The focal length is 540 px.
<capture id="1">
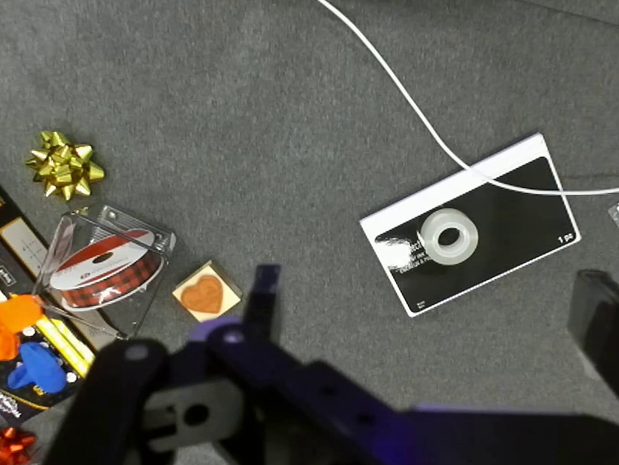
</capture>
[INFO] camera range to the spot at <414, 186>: 0.539 m.
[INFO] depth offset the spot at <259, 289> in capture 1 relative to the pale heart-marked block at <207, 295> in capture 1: -0.422 m.
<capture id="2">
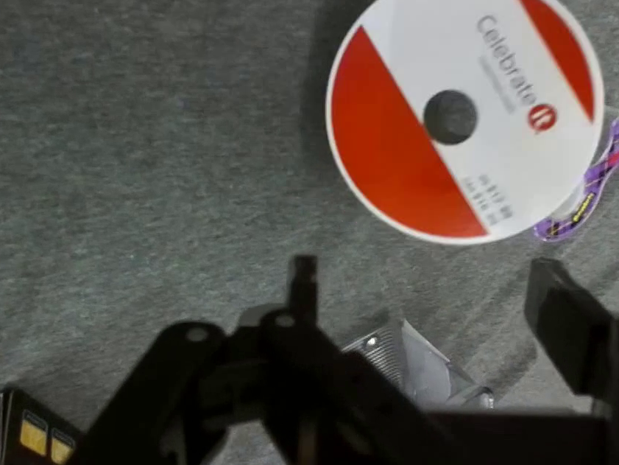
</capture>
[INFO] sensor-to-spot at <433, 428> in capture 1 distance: 0.085 m.
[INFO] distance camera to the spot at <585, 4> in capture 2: 0.263 m.
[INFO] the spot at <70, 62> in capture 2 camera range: 0.181 m.
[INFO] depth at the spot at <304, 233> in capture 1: 0.560 m.
